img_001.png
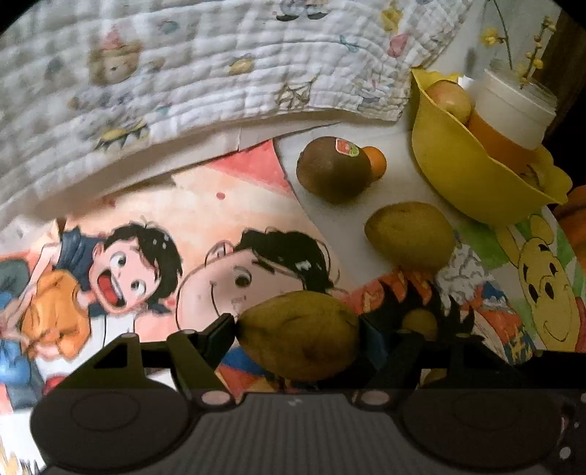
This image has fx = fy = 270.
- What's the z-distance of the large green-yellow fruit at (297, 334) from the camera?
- About 12.6 centimetres
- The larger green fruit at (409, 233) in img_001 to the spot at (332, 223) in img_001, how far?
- About 6.9 centimetres
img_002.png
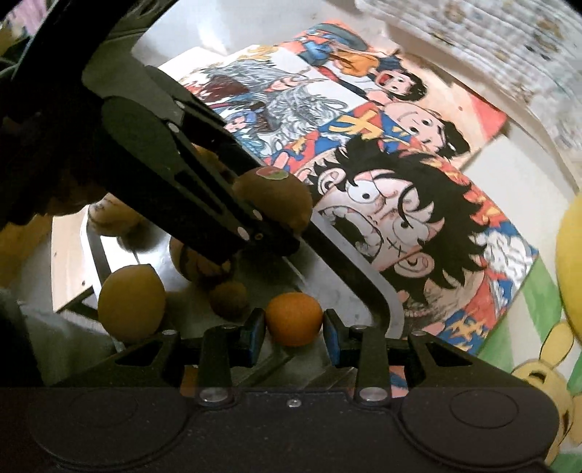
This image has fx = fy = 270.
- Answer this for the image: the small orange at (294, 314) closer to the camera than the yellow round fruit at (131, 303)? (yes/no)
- Yes
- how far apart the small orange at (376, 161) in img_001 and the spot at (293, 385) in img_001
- About 20.7 centimetres
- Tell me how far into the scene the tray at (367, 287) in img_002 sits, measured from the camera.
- About 19.8 centimetres
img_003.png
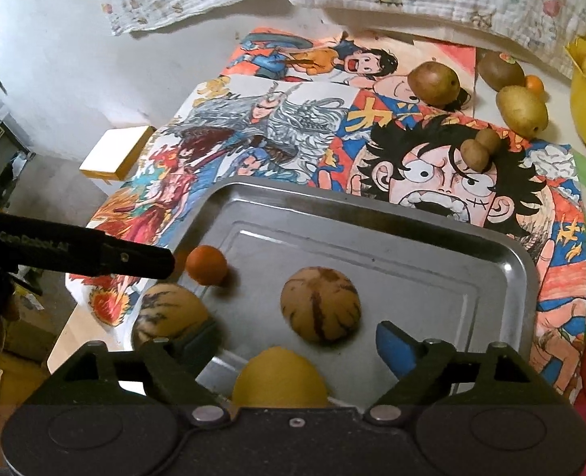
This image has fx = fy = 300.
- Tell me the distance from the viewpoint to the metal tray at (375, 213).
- About 23.5 centimetres
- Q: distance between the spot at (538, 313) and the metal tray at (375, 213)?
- About 15.3 centimetres
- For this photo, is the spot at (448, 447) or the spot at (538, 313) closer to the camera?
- The spot at (448, 447)
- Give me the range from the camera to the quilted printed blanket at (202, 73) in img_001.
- About 12.9 centimetres
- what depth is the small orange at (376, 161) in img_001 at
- About 24.1 centimetres
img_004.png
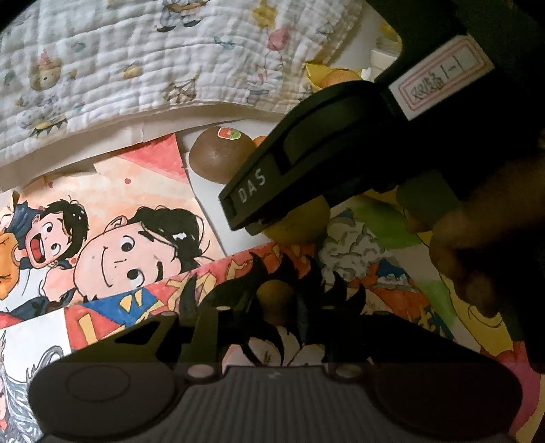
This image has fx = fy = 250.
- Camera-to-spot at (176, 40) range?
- About 14.8 centimetres
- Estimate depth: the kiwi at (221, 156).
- About 21.4 centimetres
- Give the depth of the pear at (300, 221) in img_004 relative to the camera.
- About 18.1 centimetres
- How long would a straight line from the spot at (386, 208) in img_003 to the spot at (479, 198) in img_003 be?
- About 8.9 centimetres
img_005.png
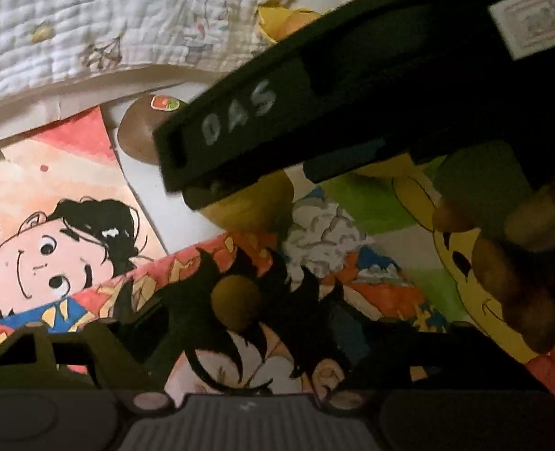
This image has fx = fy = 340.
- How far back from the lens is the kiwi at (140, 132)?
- About 22.0 centimetres
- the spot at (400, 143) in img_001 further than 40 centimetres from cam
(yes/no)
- No
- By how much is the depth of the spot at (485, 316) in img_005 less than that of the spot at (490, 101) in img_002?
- 3.8 centimetres
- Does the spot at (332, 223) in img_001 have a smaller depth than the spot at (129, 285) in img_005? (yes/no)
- No
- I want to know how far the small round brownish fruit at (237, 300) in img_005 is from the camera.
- About 16.9 centimetres
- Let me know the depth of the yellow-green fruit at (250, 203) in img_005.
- About 19.4 centimetres
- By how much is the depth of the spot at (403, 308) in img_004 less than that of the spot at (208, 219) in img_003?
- 10.9 centimetres
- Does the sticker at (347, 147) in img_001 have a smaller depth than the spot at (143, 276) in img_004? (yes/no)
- No
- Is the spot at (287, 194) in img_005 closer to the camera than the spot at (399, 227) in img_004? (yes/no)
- Yes
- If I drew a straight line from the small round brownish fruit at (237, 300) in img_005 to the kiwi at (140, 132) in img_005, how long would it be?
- About 14.2 centimetres
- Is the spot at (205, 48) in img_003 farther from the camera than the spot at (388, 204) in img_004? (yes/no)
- Yes
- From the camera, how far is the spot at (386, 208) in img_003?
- About 23.2 centimetres
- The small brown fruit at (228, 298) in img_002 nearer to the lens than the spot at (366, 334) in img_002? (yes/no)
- No
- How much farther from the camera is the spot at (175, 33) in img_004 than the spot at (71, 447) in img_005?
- 10.6 centimetres
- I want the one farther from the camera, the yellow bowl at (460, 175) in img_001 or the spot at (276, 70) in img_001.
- The yellow bowl at (460, 175) in img_001
